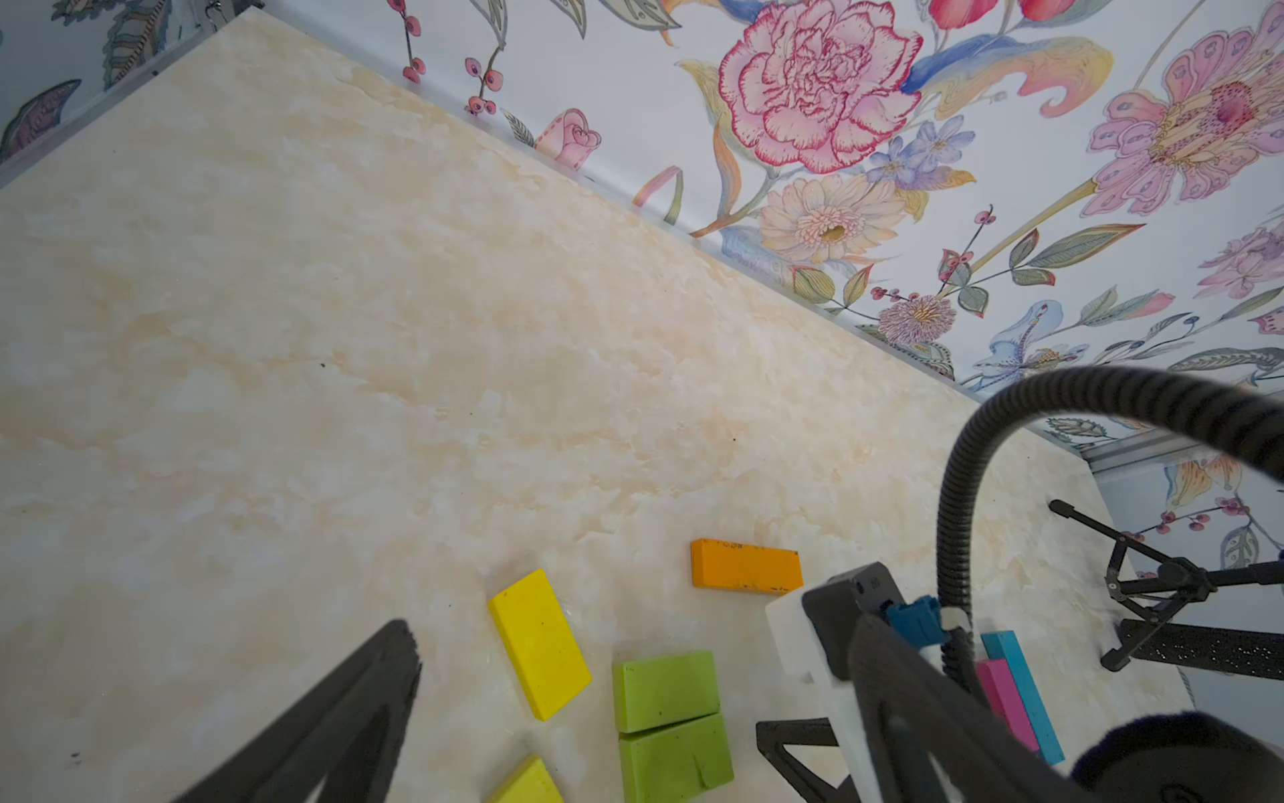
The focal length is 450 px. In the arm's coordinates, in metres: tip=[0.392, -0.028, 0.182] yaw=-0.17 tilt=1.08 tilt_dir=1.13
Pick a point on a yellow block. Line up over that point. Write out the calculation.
Yellow block: at (532, 626)
Going straight down, the gripper lands at: (481, 668)
Gap right in the picture ≈ 0.020 m
Gap up in the picture ≈ 0.018 m
Picture right, in the arm's axes = (cos(yaw), sin(yaw)) = (cos(-0.17), sin(-0.17)) = (0.986, -0.169)
Picture up, in the arm's axes = (-sin(yaw), cos(yaw)) = (0.169, 0.986)
Move = gap right · picture right + gap up · picture up = 0.020 · (0.986, -0.169) + 0.018 · (0.169, 0.986) = (0.023, 0.014) m
New position = tip + move = (0.392, -0.028) + (0.023, 0.014) = (0.415, -0.014) m
Length of the move = √(0.023² + 0.014²) = 0.027 m
Lined up before moving (within 0.02 m)? 0.027 ≥ 0.02, so no
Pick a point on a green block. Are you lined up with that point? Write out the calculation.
Green block: at (675, 759)
Going straight down, the gripper lands at: (481, 668)
Gap right in the picture ≈ 0.103 m
Gap up in the picture ≈ -0.038 m
Picture right, in the arm's axes = (cos(yaw), sin(yaw)) = (cos(-0.17), sin(-0.17)) = (0.986, -0.169)
Picture up, in the arm's axes = (-sin(yaw), cos(yaw)) = (0.169, 0.986)
Move = gap right · picture right + gap up · picture up = 0.103 · (0.986, -0.169) + (-0.038) · (0.169, 0.986) = (0.095, -0.055) m
New position = tip + move = (0.392, -0.028) + (0.095, -0.055) = (0.487, -0.083) m
Length of the move = √(0.095² + (-0.055)²) = 0.110 m
Lined up (within 0.02 m)? 0.110 ≥ 0.02, so no
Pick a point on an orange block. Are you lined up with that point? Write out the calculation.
Orange block: at (733, 567)
Going straight down, the gripper lands at: (481, 668)
Gap right in the picture ≈ 0.152 m
Gap up in the picture ≈ 0.056 m
Picture right, in the arm's axes = (cos(yaw), sin(yaw)) = (cos(-0.17), sin(-0.17)) = (0.986, -0.169)
Picture up, in the arm's axes = (-sin(yaw), cos(yaw)) = (0.169, 0.986)
Move = gap right · picture right + gap up · picture up = 0.152 · (0.986, -0.169) + 0.056 · (0.169, 0.986) = (0.159, 0.030) m
New position = tip + move = (0.392, -0.028) + (0.159, 0.030) = (0.551, 0.002) m
Length of the move = √(0.159² + 0.030²) = 0.162 m
Lined up (within 0.02 m)? 0.162 ≥ 0.02, so no
